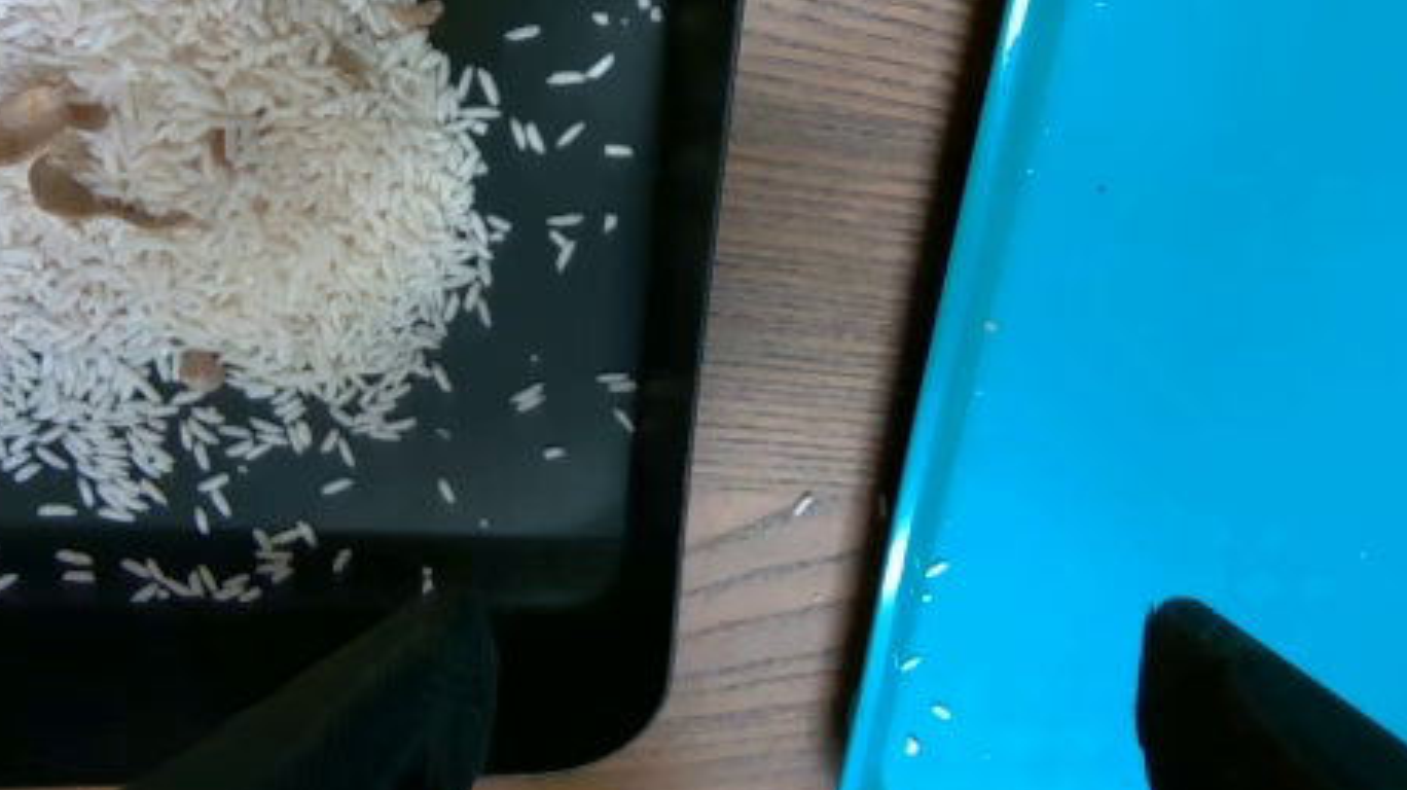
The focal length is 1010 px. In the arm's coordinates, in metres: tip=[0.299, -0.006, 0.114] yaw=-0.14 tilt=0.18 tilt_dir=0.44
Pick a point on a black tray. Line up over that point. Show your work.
Black tray: pixel (38, 686)
Going straight down, the gripper lands at: (727, 241)
Gap right in the image ≈ -0.143 m
Gap up in the image ≈ -0.085 m
Image right, in the arm's axes = (cos(yaw), sin(yaw)) = (cos(-0.14), sin(-0.14)) = (0.990, -0.140)
Image up, in the arm's axes = (-sin(yaw), cos(yaw)) = (0.140, 0.990)
Move = gap right × image right + gap up × image up = -0.143 × (0.990, -0.140) + (-0.085) × (0.140, 0.990) = (-0.153, -0.064) m
New position = tip + move = (0.299, -0.006) + (-0.153, -0.064) = (0.146, -0.070) m
Distance to move = √((-0.153)² + (-0.064)²) = 0.166 m
Lined up before moving (within 0.02 m)? 0.166 ≥ 0.02, so no
